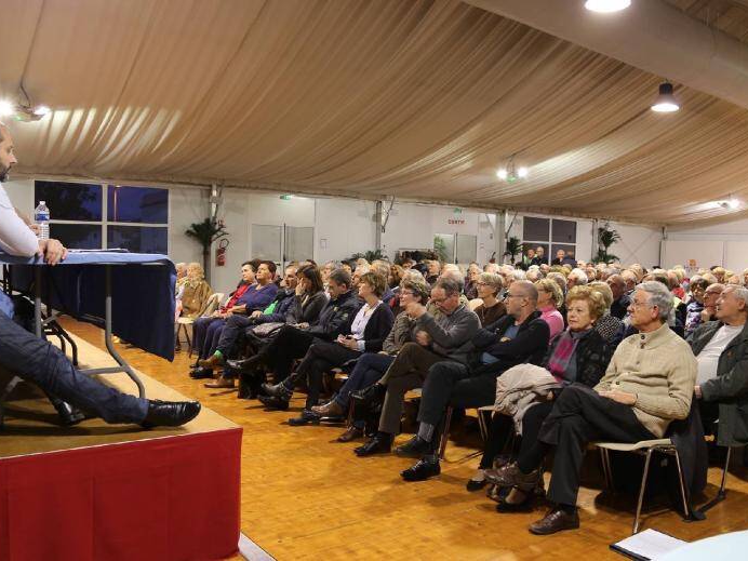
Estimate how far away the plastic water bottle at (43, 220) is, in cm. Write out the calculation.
Endpoints: (42, 200), (42, 239)
True size ≈ 23.7 cm
Size in pixels = 239 - 200 = 39 px
Focal length ≈ 690 px
Distance from the camera = focal length · true size / size in pixels = 690 · 23.7 / 39 = 419.3 cm
